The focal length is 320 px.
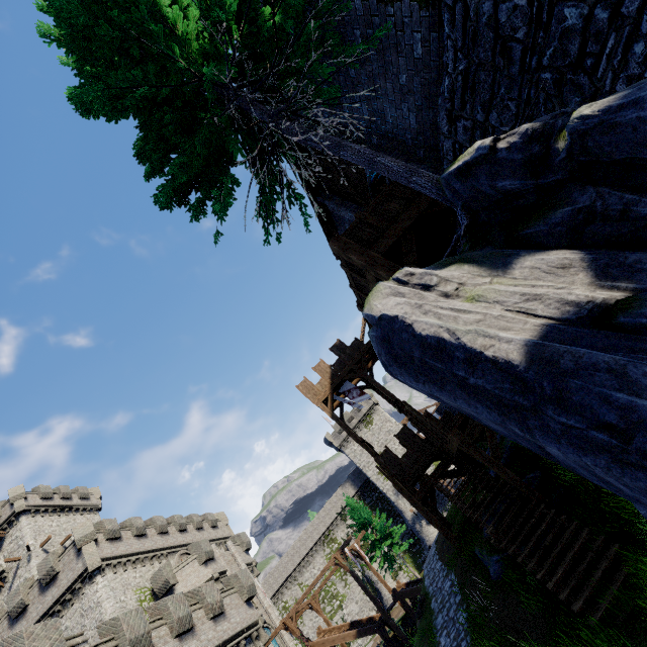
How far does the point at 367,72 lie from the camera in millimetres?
7441

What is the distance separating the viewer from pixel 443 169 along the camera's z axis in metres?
7.70

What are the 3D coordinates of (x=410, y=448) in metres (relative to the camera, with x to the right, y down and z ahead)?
(5.61, 8.01, 20.77)

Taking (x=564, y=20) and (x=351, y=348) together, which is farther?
(x=351, y=348)

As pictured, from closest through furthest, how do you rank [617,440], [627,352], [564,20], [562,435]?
1. [617,440]
2. [627,352]
3. [562,435]
4. [564,20]

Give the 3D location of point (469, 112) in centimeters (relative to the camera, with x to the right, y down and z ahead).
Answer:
(268, -387, 594)

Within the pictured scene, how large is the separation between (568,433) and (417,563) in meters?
58.3

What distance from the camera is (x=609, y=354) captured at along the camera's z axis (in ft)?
6.31

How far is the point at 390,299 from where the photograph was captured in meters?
3.54

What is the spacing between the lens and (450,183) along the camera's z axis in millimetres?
3783

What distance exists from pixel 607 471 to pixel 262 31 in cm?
726

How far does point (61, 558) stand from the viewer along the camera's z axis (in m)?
26.3

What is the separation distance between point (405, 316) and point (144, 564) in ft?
124

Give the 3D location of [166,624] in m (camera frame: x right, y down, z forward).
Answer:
(-8.17, 15.63, 16.81)

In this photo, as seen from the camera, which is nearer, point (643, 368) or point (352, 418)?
point (643, 368)

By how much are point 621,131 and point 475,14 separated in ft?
13.1

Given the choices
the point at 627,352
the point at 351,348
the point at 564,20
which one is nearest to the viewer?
the point at 627,352

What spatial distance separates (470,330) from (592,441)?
3.36 feet

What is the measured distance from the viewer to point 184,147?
649cm

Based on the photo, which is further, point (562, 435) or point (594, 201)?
point (594, 201)

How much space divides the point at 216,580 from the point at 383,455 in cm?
2081

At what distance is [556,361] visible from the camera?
81.4 inches

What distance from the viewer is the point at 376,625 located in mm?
25234
